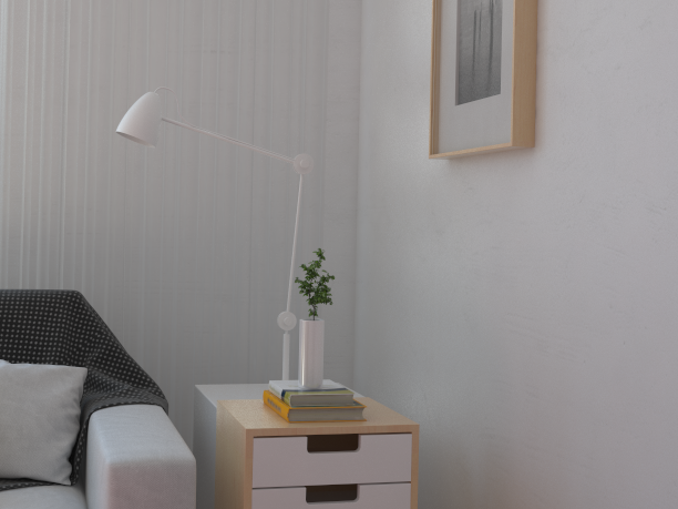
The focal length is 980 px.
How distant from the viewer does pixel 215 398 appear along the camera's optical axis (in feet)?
7.86

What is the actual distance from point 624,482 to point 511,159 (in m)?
0.71

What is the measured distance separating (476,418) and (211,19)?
1379mm

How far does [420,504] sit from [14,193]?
1.37 metres

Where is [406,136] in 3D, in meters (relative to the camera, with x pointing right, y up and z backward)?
(0.18, 0.32, -2.68)

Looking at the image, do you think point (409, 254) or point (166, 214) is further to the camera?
point (166, 214)

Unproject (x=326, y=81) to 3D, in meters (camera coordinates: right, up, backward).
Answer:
(-0.04, 0.53, -2.97)

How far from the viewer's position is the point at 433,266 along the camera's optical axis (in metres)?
2.49

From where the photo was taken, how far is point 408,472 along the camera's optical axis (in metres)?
1.96

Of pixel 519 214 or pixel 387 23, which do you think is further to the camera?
pixel 387 23

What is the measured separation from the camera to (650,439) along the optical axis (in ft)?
5.38

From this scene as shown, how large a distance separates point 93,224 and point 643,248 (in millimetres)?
1634

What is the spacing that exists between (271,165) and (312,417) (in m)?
1.15

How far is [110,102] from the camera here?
276 cm

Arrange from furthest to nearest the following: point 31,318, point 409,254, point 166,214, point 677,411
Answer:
1. point 166,214
2. point 409,254
3. point 31,318
4. point 677,411

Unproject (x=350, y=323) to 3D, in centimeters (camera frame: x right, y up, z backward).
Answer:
(3, -21, -308)

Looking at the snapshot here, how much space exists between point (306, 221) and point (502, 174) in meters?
0.93

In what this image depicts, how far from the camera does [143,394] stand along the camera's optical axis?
2333mm

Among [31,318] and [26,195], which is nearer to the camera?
[31,318]

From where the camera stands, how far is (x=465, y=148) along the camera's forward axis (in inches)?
87.1

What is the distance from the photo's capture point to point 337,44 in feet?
9.94

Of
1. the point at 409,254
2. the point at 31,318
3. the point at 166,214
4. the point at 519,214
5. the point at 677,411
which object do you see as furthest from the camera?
the point at 166,214

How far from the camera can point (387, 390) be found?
280cm
